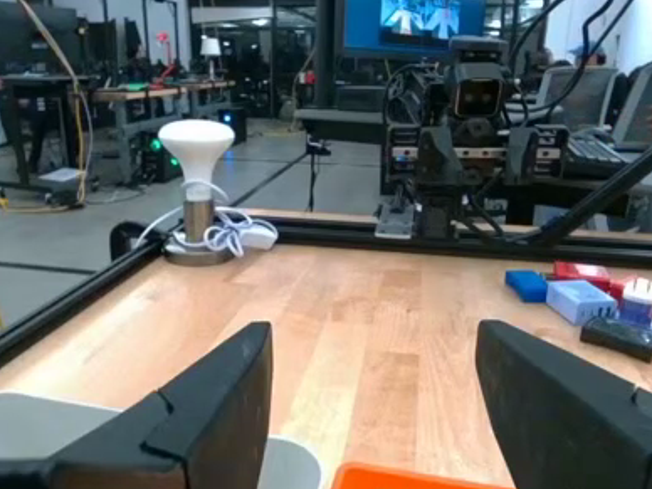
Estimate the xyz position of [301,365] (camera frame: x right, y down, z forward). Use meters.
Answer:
(-0.021, 0.105, 0.472)

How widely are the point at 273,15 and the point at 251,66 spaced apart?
51.2 cm

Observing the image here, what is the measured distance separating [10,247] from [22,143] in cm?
123.8

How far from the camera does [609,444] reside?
65 millimetres

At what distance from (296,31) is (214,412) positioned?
546.3 centimetres

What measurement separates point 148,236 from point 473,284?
1.389ft

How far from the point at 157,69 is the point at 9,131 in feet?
4.762

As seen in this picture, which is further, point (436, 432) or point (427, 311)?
point (427, 311)

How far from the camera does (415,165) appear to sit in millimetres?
599

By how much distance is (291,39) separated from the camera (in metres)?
5.154

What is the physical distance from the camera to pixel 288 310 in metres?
0.576

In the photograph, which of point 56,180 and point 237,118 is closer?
point 56,180

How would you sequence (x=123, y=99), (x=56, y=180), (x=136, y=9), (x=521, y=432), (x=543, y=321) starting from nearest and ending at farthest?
(x=521, y=432) < (x=543, y=321) < (x=56, y=180) < (x=123, y=99) < (x=136, y=9)

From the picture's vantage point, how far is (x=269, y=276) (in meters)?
0.664

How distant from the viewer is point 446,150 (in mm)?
554

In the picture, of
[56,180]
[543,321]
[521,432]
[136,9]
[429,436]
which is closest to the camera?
[521,432]

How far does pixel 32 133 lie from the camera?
4.315 m

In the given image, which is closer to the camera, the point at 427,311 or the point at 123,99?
the point at 427,311

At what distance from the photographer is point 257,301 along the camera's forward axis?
593 mm

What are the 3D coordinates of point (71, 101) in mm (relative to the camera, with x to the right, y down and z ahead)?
(-1981, -1111, 4199)

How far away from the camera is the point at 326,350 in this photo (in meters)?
0.495

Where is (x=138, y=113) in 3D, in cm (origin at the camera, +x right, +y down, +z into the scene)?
(-175.3, -122.5, 506.6)

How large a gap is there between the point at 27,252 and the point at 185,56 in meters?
2.899
